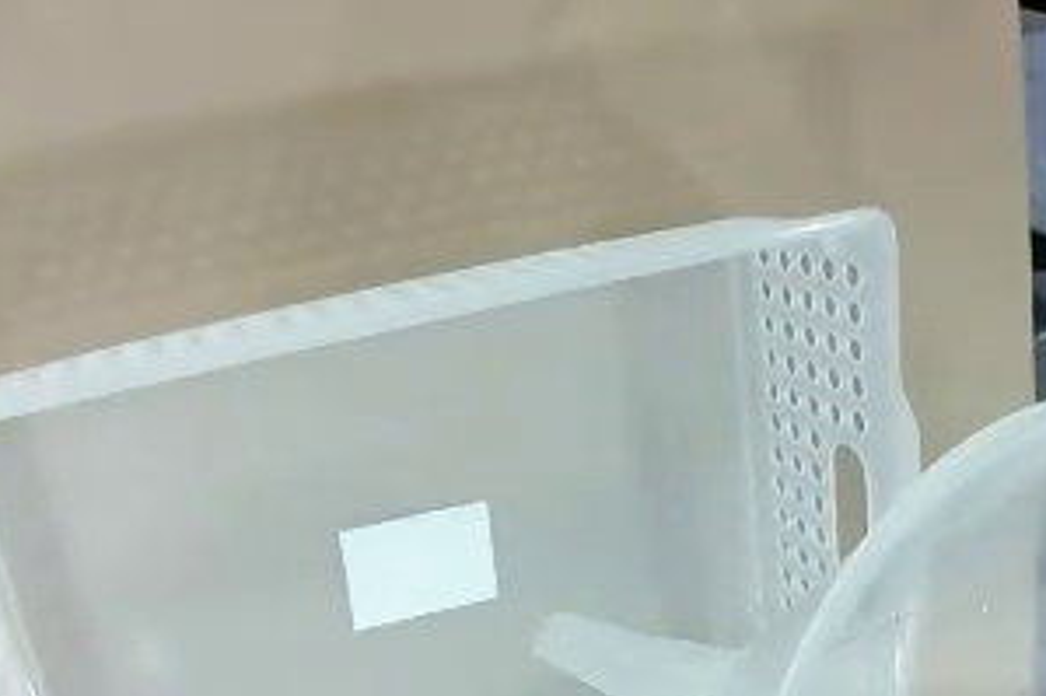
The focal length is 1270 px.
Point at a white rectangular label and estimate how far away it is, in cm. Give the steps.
Pixel: (428, 561)
Opposite edges: (346, 582), (492, 548)
Size in the image = sqrt((492 - 346)^2 + (582 - 548)^2) = 150 px
True size: about 5.1 cm
Depth = focal length * true size / size in the image = 1270 * 5.1 / 150 = 43.2 cm
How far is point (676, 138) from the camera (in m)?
0.41
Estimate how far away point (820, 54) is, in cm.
42.7
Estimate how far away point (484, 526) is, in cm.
42.1
